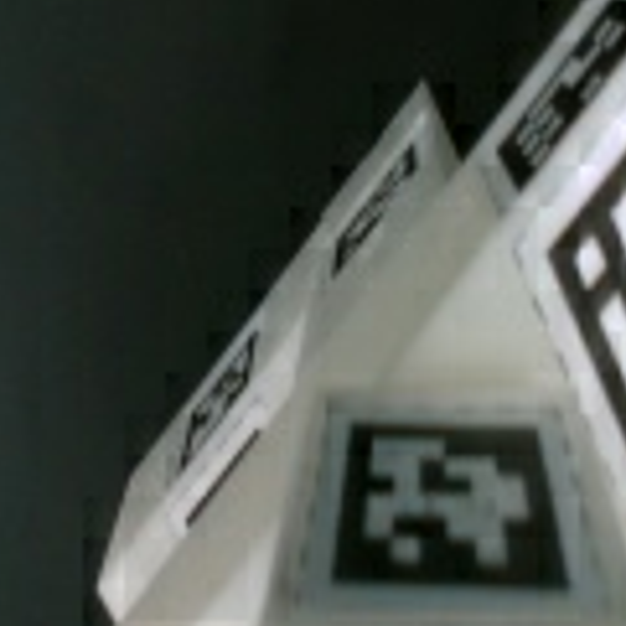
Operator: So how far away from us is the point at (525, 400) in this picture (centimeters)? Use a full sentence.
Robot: In this image, the depth of the point at (525, 400) is roughly 9.5 centimeters.
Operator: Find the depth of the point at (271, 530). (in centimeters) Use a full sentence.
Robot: The point at (271, 530) appears at a camera distance of 10.6 centimeters.
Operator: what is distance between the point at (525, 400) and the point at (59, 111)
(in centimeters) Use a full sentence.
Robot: The straight-line distance between the point at (525, 400) and the point at (59, 111) is 13.9 centimeters.
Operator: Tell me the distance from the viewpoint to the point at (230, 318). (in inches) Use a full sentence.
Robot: Relative to the camera, the point at (230, 318) sits at a depth of 8.0 inches.
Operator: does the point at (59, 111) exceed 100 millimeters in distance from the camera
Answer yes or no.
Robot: yes
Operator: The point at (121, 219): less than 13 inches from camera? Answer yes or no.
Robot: yes
